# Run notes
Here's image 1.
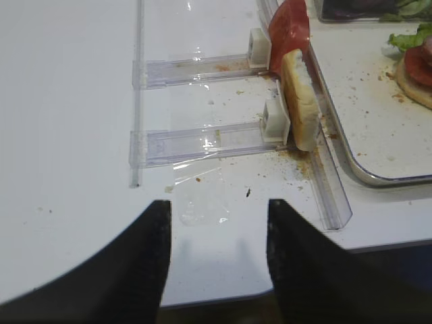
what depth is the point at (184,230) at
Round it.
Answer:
0.28 m.
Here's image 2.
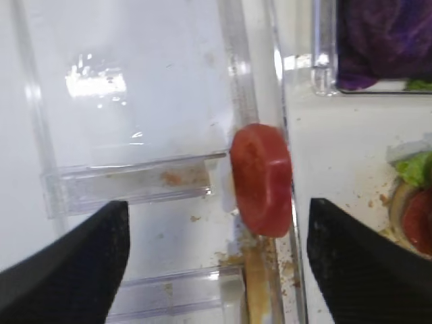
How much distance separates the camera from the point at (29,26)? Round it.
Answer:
0.27 m.
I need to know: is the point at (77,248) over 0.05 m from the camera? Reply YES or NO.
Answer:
YES.
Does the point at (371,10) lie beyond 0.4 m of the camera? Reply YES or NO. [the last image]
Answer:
NO.
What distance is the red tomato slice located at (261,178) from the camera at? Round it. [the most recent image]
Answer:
0.23 m.
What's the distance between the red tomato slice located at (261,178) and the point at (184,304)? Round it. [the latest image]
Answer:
0.15 m.
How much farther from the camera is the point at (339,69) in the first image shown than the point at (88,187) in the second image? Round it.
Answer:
0.09 m.
